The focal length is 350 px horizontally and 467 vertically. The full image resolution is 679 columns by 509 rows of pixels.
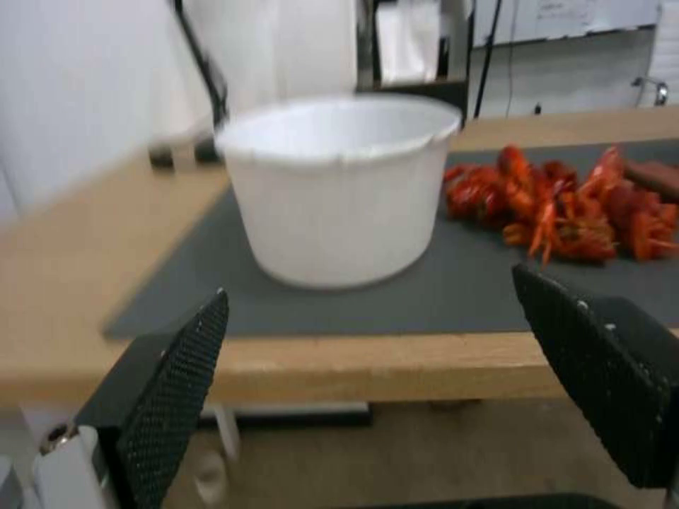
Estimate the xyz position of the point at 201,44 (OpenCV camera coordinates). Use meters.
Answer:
(-0.300, -0.354, 0.769)

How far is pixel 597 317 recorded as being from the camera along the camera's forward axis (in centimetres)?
7.8

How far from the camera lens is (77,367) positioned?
233 millimetres

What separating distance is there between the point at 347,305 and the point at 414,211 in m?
0.081

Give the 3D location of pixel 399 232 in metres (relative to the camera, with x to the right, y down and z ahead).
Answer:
(0.052, -0.014, 0.279)

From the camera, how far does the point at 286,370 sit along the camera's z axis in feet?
0.717

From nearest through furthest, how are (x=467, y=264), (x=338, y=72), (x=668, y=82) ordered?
(x=467, y=264) → (x=338, y=72) → (x=668, y=82)

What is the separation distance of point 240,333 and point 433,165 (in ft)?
0.579

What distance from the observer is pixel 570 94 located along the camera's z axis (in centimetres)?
249.5

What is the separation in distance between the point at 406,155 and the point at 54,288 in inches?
12.62

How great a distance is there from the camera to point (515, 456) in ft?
3.370

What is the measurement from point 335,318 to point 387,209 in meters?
0.074

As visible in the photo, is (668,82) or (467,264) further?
(668,82)

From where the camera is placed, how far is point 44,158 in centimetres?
86.8

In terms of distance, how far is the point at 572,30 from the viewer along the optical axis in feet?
7.319

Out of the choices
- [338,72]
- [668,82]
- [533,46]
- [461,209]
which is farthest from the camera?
[533,46]

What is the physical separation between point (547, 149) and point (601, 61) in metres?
2.501

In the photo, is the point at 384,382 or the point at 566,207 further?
the point at 566,207

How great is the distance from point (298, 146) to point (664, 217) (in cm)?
36.9

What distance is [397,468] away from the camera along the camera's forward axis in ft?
3.419

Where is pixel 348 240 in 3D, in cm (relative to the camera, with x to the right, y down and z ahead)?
(0.9, -0.9, 26.6)

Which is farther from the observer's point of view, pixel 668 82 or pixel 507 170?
pixel 668 82

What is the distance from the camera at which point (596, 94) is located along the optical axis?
2475 mm
